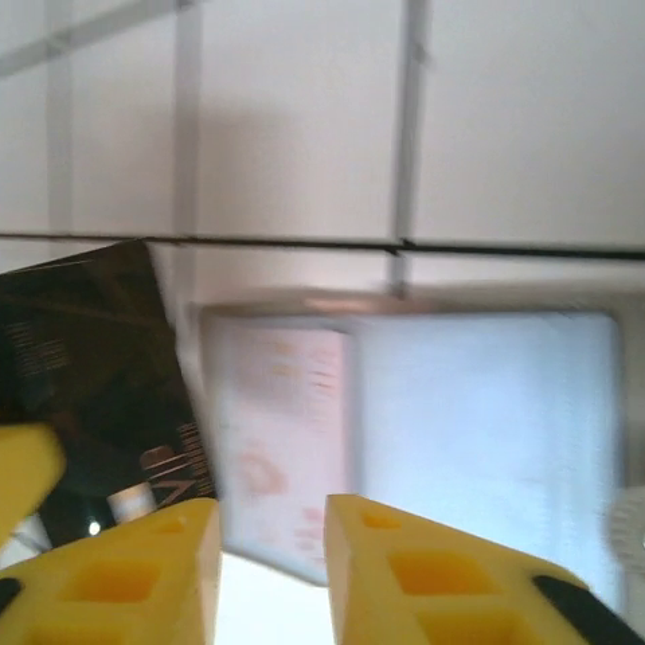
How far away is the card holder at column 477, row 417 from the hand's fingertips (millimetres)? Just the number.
81

